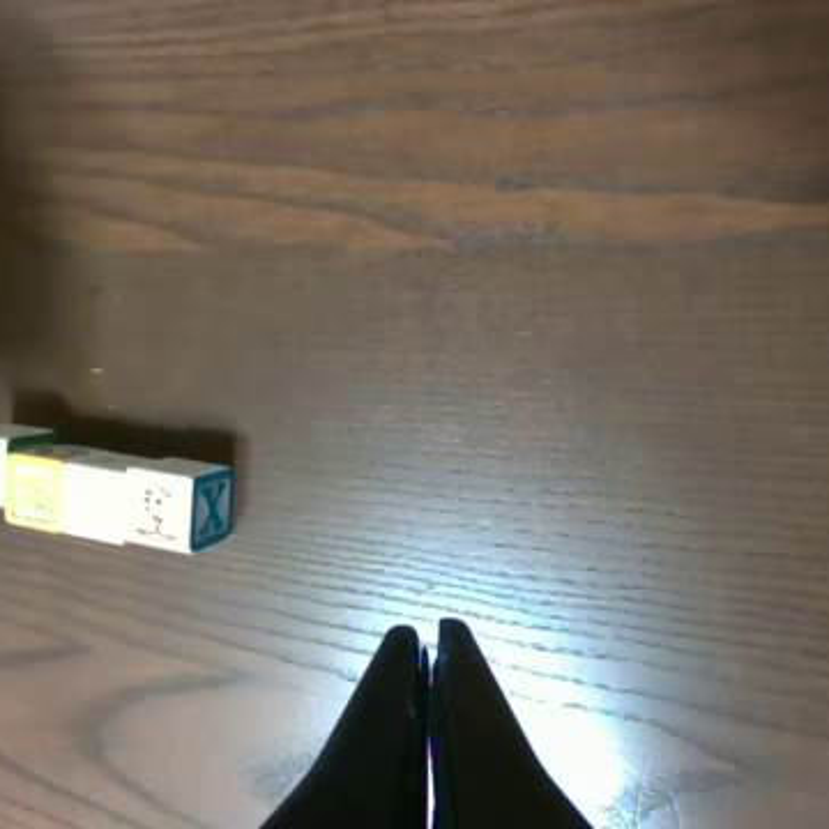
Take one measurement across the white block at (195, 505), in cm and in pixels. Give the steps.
Physical size ≈ 3.7 cm
Edge pixels: (134, 505), (231, 505)
Size in pixels = 231 - 134 = 97 px
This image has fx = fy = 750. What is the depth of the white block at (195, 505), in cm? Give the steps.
Distance from the camera = focal length × physical size / size in pixels = 750 × 3.7 / 97 = 28.6 cm
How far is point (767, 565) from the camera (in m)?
0.249
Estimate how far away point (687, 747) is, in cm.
26.1
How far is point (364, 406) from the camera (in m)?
0.290
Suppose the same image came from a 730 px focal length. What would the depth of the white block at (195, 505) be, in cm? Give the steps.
Distance from the camera = focal length × physical size / size in pixels = 730 × 3.7 / 97 = 27.8 cm
